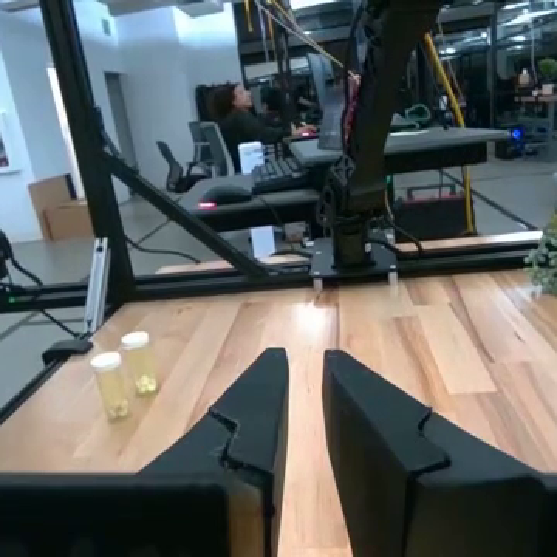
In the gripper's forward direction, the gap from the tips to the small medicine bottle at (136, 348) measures 351 mm.
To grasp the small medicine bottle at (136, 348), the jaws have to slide left.
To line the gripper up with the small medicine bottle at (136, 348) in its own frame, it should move 138 mm left and 184 mm down.
